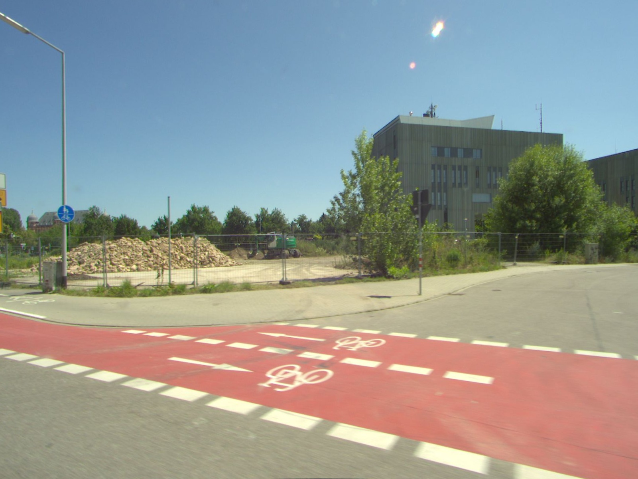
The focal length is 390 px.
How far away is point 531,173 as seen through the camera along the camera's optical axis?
30.3m

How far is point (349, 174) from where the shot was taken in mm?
18182

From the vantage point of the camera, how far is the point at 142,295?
43.1 feet

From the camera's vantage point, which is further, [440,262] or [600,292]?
[440,262]

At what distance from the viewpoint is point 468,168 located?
7838cm

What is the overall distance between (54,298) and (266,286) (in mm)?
6979

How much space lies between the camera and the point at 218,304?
11.2m

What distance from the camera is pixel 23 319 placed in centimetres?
921

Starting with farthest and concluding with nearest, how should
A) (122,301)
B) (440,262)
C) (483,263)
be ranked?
(483,263) → (440,262) → (122,301)

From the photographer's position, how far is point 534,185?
29.7 metres

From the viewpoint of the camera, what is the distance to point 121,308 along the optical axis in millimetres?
10706

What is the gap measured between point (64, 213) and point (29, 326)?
6740 millimetres

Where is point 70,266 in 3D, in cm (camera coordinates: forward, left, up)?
(2644, 1679, -173)

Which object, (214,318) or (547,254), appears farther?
(547,254)

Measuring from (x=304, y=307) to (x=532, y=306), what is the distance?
5.84 m

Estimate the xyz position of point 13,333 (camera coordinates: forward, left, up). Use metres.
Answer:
(7.64, 5.99, -1.76)

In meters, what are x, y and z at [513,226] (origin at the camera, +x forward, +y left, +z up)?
(29.84, -14.81, 0.97)

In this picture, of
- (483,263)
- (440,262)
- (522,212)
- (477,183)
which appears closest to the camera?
(440,262)

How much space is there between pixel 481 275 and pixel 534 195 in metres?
13.9

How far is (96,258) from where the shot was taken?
26781mm

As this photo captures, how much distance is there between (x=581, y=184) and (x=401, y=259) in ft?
62.6

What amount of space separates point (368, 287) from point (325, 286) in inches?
70.2

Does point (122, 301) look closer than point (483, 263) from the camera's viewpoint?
Yes
